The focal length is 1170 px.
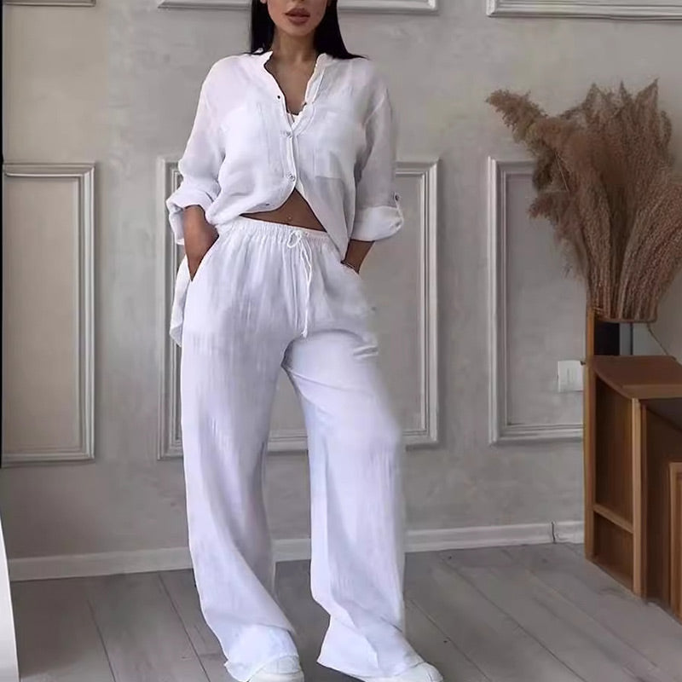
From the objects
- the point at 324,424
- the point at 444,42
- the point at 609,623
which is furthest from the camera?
the point at 444,42

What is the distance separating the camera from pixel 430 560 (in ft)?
10.5

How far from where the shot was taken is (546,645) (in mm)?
2520

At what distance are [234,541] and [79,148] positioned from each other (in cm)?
126

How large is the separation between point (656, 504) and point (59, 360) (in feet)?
5.10

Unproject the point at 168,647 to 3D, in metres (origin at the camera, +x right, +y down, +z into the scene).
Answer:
(-0.37, 0.66, 2.52)

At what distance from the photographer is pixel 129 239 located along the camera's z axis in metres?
3.04

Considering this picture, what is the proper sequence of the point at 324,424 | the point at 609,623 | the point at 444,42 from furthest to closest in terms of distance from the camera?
the point at 444,42 → the point at 609,623 → the point at 324,424

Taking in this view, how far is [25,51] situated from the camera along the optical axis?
9.66ft

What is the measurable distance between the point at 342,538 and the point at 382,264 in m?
1.18

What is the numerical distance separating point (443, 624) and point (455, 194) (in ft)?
3.96

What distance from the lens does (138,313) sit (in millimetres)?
3072

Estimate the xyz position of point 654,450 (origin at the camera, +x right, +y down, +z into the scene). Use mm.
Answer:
(777, 272, 2898)

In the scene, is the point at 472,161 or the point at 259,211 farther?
the point at 472,161

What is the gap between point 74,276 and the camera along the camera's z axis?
3018mm

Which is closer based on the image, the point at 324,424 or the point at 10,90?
the point at 324,424

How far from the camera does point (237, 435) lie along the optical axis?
2209 millimetres

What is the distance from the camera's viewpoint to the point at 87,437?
3049 mm

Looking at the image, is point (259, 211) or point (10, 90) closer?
point (259, 211)

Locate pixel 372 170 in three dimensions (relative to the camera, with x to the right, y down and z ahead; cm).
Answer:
(6, -34, 230)

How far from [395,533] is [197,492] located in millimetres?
382

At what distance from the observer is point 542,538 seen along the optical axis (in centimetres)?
338

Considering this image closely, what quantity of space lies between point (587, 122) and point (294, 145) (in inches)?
47.1
